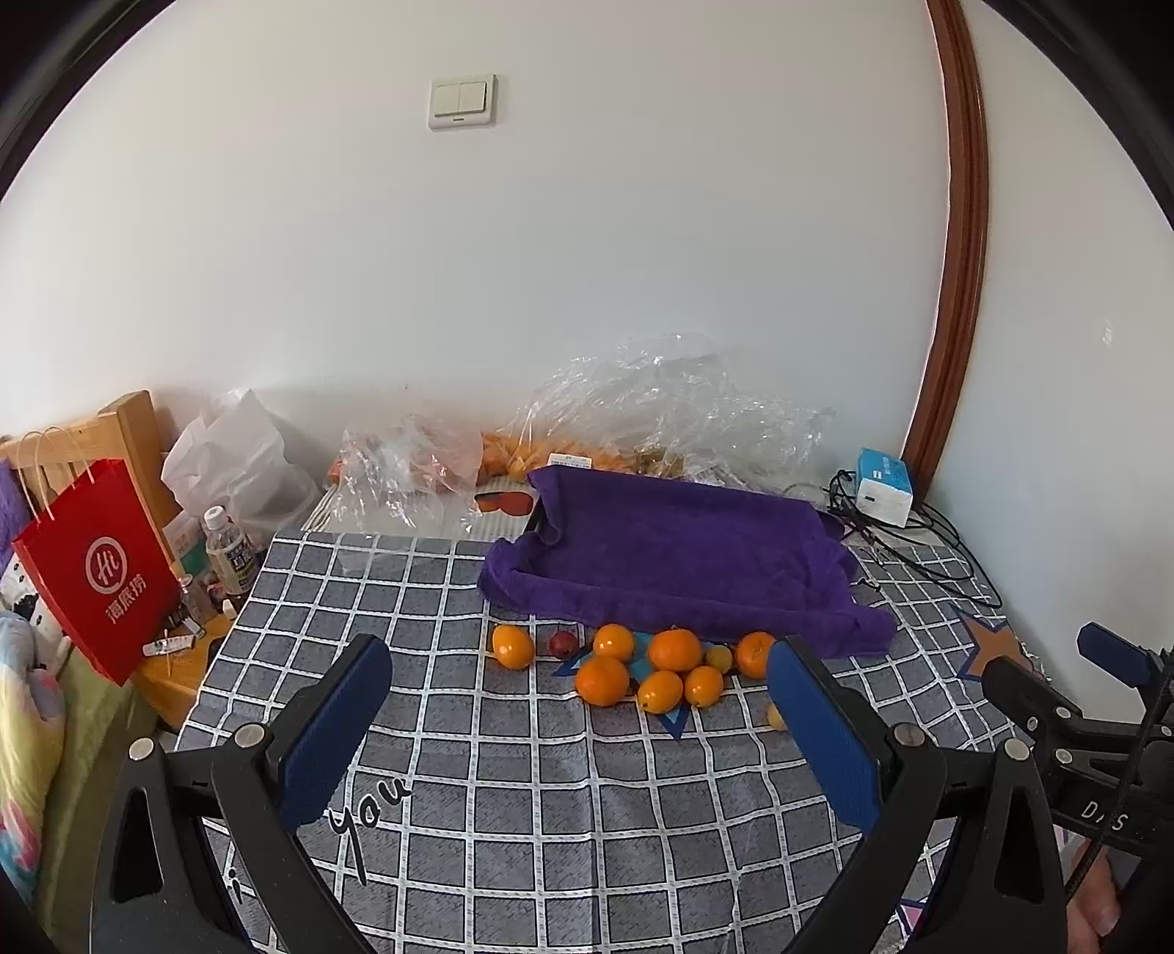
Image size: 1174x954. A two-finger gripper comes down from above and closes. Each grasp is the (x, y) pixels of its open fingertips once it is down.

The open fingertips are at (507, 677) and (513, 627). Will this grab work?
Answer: Yes

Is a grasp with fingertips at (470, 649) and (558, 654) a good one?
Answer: No

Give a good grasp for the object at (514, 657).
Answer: [[484, 630], [542, 671]]

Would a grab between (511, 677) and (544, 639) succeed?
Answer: No

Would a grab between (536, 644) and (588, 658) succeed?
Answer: No

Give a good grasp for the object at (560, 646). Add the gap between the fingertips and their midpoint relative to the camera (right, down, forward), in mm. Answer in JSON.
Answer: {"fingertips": [[545, 671], [580, 627]], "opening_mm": 55, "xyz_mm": [-14, 114, 356]}

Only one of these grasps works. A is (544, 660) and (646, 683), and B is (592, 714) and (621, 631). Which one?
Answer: B

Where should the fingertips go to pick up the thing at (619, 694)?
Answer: [[566, 702], [639, 638]]

